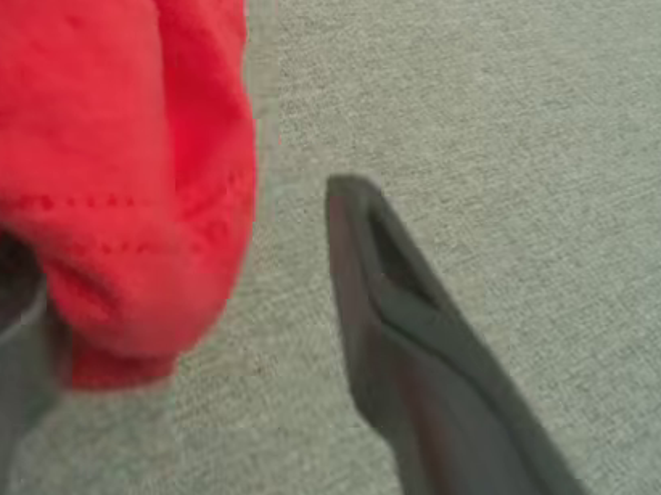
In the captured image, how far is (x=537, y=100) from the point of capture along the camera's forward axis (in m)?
0.31

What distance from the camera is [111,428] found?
0.528 ft

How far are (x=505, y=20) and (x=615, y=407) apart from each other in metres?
0.17

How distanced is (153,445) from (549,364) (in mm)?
113

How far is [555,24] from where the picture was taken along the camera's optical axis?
35.0 centimetres

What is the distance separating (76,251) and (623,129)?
0.924ft

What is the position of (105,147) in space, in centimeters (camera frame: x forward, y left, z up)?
(8.3, 2.4, 1.1)

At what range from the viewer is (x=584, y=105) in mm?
320

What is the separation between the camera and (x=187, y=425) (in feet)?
0.55

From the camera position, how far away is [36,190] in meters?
0.08

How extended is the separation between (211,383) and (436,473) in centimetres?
10.6

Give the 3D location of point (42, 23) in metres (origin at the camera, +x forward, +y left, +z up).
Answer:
(0.079, 0.030, 0.024)

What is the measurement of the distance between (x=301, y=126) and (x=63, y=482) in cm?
12.5

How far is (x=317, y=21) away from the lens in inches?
10.68

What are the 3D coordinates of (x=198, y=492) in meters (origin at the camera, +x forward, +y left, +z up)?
(0.163, 0.027, -0.049)

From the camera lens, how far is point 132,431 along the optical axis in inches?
6.40

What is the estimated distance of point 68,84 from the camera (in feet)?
0.26

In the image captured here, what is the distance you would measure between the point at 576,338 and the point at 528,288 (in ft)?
0.06
